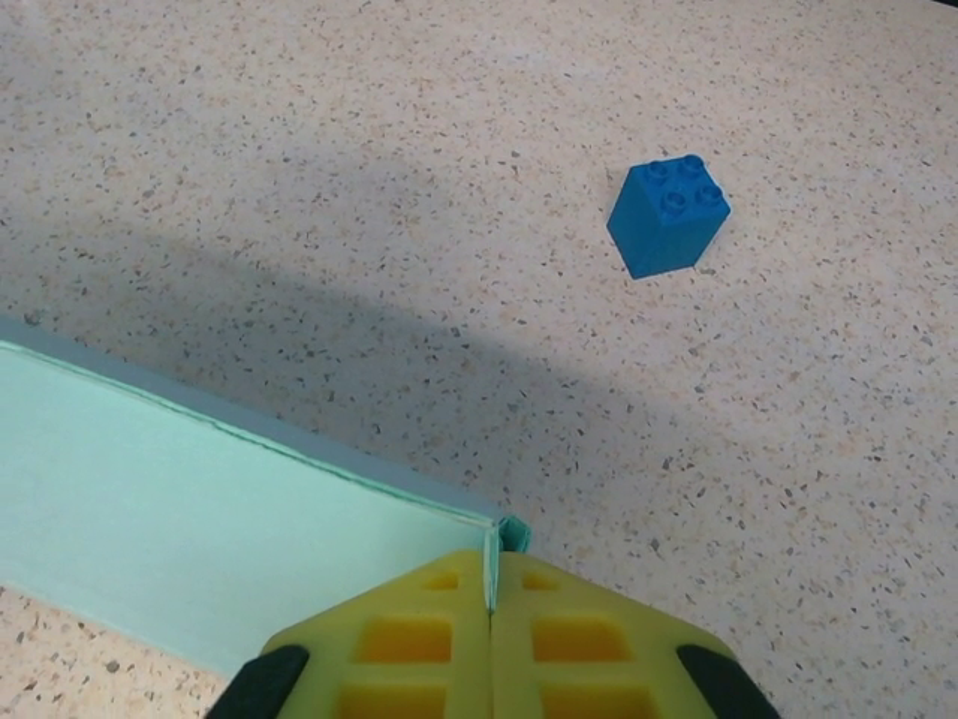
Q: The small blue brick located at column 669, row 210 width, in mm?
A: 49 millimeters
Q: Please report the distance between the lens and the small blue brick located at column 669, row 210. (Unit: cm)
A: Approximately 23.0 centimeters.
